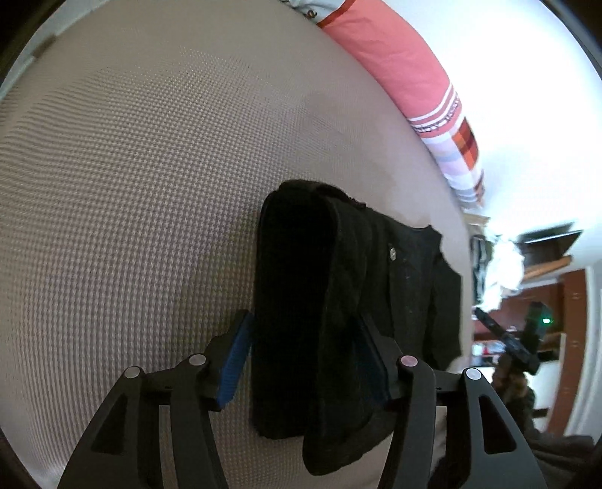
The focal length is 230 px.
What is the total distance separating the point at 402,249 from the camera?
19.9 centimetres

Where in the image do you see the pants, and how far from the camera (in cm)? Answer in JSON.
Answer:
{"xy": [294, 281], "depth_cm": 12.9}

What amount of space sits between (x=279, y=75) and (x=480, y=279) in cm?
122.6

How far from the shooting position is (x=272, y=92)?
0.158 meters

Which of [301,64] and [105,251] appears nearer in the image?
[105,251]

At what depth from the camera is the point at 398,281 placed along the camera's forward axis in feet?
0.619

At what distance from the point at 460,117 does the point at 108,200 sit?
64.7 centimetres

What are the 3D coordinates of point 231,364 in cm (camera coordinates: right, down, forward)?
(-2.6, 4.2, 7.8)

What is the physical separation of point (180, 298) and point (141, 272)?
0.023 m

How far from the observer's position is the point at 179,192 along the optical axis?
105 mm

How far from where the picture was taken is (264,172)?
0.143 m

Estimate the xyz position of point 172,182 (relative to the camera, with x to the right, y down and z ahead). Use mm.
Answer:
(-66, -37, 103)

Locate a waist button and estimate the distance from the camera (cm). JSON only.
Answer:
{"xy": [391, 253], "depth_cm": 17.9}

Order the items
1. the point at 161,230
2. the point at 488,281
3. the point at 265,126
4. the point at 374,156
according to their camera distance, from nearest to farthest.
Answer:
1. the point at 161,230
2. the point at 265,126
3. the point at 374,156
4. the point at 488,281

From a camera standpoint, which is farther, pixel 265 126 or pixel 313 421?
pixel 265 126

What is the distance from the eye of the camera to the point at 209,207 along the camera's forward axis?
116 millimetres

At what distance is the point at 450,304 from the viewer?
35.9 centimetres

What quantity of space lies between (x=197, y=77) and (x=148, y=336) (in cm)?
16.2

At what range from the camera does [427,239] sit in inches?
11.16
